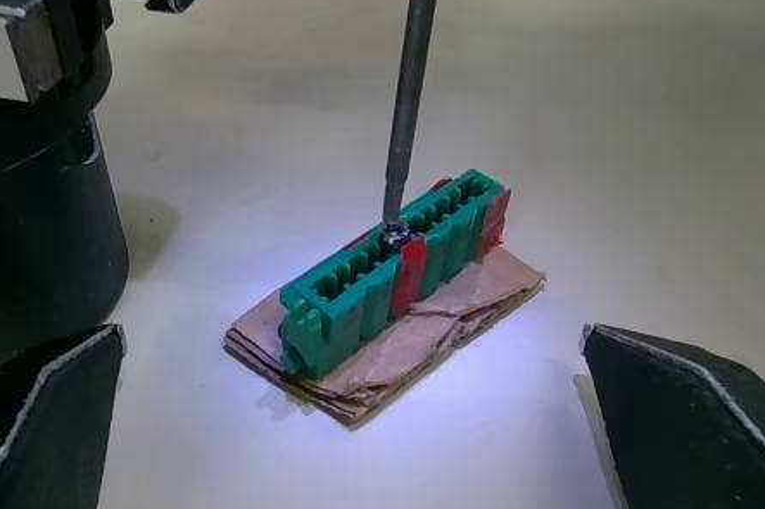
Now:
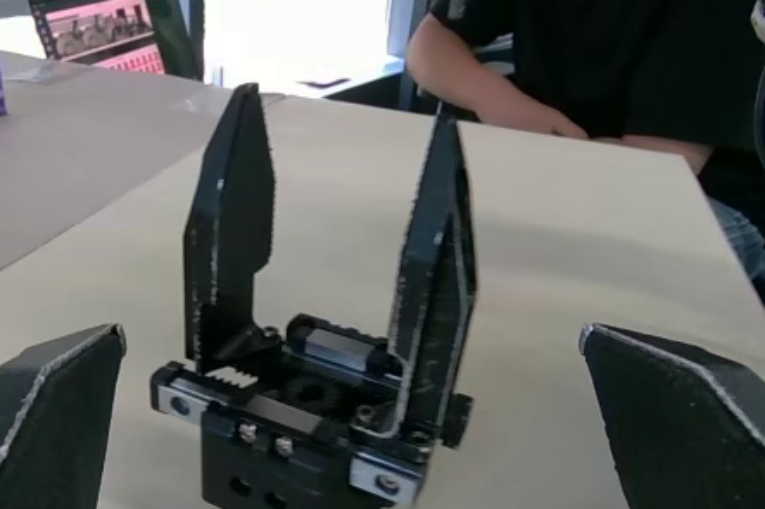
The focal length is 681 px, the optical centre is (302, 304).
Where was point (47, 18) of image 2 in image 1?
out of view
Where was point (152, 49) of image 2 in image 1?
out of view
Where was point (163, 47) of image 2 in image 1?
out of view
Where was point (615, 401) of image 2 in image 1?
on the gripper
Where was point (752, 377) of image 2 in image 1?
on the gripper
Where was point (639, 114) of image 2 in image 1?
out of view
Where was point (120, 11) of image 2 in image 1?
out of view
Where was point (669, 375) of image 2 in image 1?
on the gripper
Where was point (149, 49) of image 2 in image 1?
out of view
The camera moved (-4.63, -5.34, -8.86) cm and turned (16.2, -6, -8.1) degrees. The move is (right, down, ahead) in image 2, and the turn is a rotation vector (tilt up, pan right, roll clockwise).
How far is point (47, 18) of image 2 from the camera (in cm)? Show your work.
Same point in image 1: out of view, so can't triangulate
Depth ≈ 85.2 cm
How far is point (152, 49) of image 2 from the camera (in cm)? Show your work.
Same point in image 1: out of view, so can't triangulate
Depth ≈ 103.3 cm
